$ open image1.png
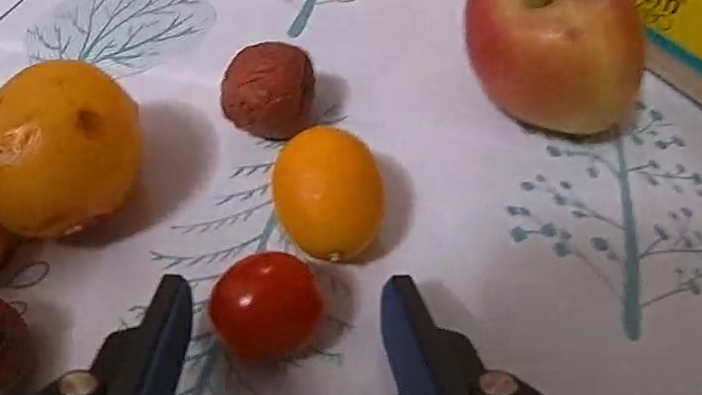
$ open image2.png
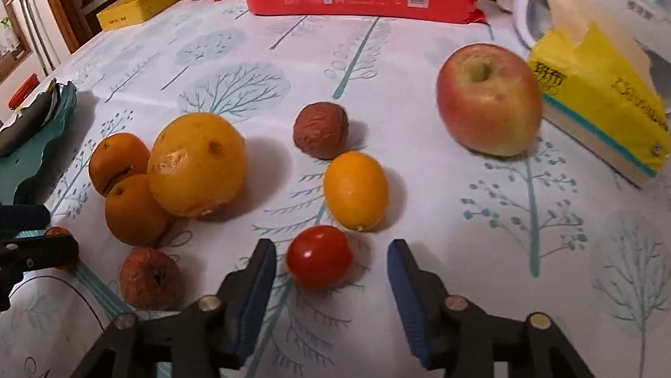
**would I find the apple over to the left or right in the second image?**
Right.

